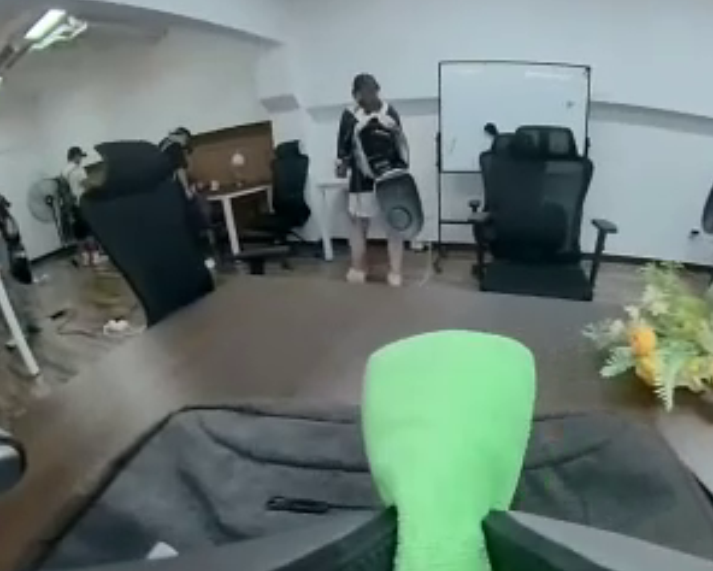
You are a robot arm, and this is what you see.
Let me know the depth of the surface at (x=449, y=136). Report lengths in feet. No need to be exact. approx. 9 feet
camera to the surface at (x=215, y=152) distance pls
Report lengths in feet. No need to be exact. approx. 13 feet
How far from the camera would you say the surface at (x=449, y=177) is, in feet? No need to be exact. approx. 10 feet
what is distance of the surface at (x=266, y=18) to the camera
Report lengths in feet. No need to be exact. approx. 10 feet
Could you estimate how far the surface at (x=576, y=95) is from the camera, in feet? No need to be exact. approx. 8 feet
